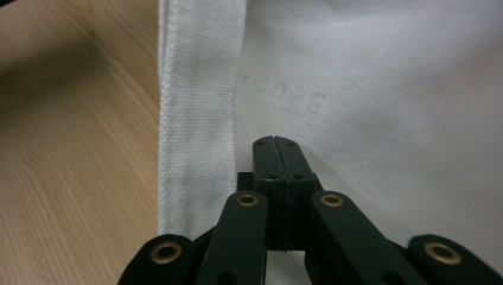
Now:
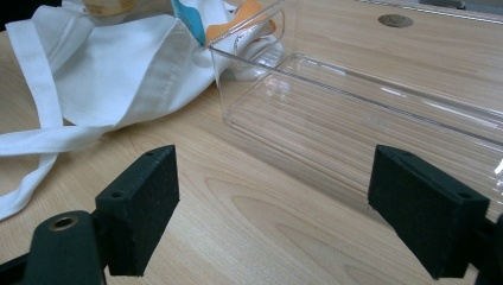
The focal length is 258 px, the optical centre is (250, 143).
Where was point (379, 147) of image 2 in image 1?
on the gripper
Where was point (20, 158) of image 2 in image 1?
out of view
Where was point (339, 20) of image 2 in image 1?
out of view
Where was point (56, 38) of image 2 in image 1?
out of view
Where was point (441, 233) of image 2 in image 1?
on the gripper
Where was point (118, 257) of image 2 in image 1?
on the gripper
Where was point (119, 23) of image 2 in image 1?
out of view
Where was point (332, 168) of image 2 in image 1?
out of view
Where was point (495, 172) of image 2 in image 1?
out of view
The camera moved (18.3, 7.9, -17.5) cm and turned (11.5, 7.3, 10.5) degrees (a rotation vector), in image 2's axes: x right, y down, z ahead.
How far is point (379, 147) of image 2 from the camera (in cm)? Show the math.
Match in image 1: it moves with the camera, so can't triangulate
Depth by eye ≈ 9.2 cm
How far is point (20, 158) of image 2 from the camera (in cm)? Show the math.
Match in image 1: out of view, so can't triangulate
Depth by eye ≈ 23.8 cm
